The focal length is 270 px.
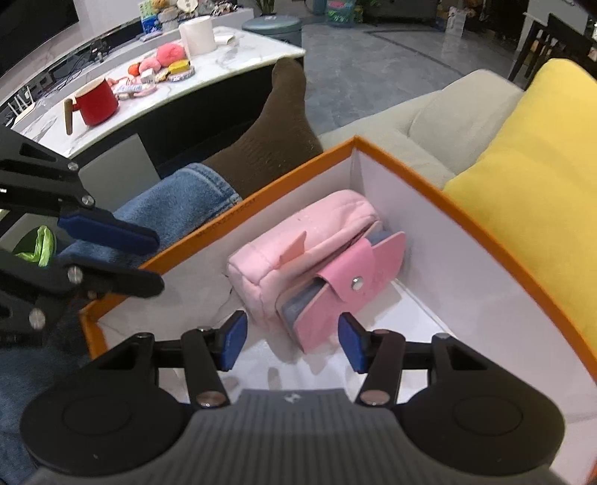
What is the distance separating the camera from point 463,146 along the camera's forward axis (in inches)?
14.09

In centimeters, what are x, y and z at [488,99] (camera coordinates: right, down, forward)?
(33.2, -26.6, 34.5)

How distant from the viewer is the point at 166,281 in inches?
6.12

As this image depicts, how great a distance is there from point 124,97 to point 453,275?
723 mm

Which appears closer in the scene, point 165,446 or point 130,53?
point 165,446

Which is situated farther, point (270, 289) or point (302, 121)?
point (302, 121)

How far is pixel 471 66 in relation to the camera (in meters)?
1.620

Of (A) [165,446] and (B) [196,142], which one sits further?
(B) [196,142]

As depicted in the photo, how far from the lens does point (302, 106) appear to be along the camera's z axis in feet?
1.202

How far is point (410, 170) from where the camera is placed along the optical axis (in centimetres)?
15.9

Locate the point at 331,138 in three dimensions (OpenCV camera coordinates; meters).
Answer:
(0.055, -0.175, 0.400)

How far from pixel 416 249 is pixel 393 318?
0.216ft

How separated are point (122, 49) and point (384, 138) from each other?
1.977 meters

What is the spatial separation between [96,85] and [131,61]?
43.9 centimetres

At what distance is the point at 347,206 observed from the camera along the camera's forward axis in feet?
0.599

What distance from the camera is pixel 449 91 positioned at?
0.385 metres

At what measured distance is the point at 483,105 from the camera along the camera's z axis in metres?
0.347

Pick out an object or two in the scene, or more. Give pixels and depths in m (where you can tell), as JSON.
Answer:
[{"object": "pale pink pouch", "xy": [299, 246], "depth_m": 0.165}, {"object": "orange box", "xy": [460, 261], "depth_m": 0.163}, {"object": "yellow cushion", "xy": [541, 179]}, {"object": "red mug", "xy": [95, 103], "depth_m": 0.422}, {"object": "marble table", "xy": [214, 65], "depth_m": 0.562}, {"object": "pink snap wallet", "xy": [347, 287], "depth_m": 0.176}]
